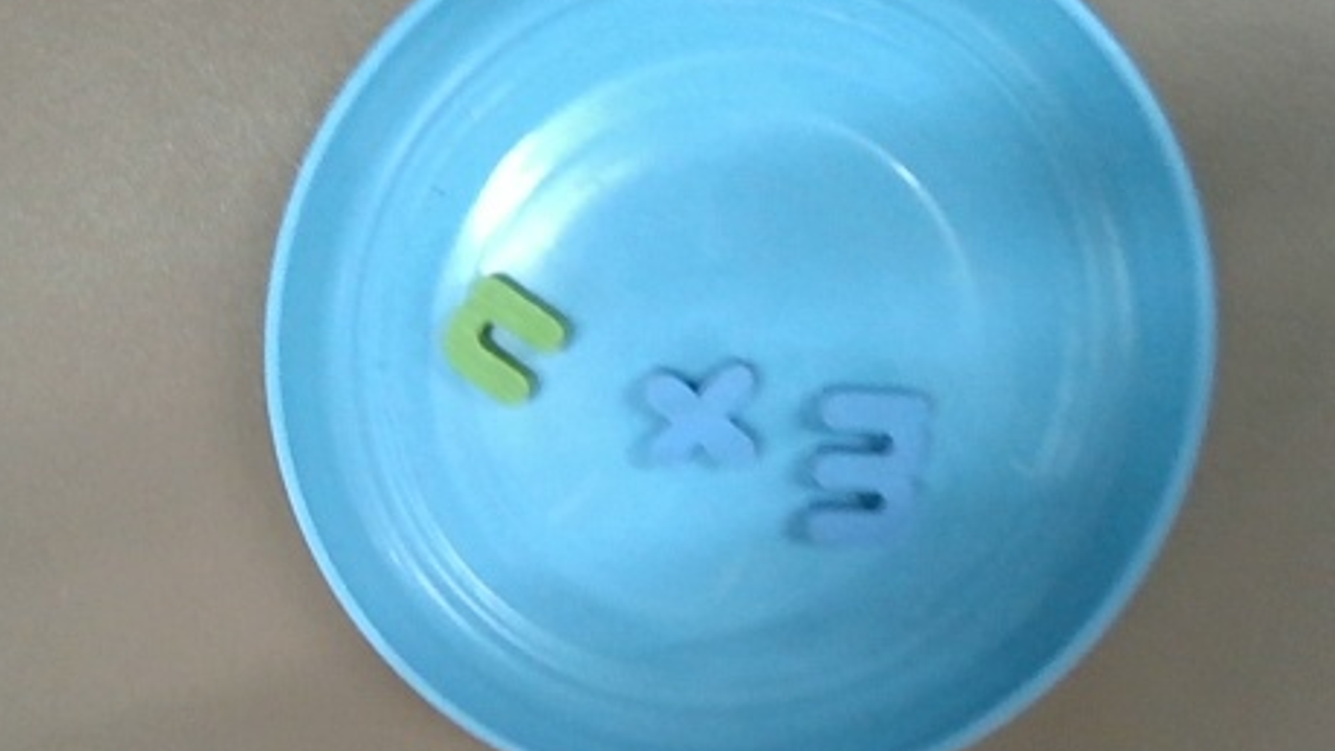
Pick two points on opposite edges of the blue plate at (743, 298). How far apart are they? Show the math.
Physical size ≈ 19.7 cm
Opposite edges: (269, 336), (1211, 336)
Size in pixels = 1211 - 269 = 942 px
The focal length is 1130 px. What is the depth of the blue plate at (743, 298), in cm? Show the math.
Distance from the camera = focal length × physical size / size in pixels = 1130 × 19.7 / 942 = 23.6 cm
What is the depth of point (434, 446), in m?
0.27
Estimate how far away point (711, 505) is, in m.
0.27
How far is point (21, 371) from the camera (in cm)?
27.0
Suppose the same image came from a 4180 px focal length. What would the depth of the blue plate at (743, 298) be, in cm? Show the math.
Distance from the camera = focal length × physical size / size in pixels = 4180 × 19.7 / 942 = 87.4 cm
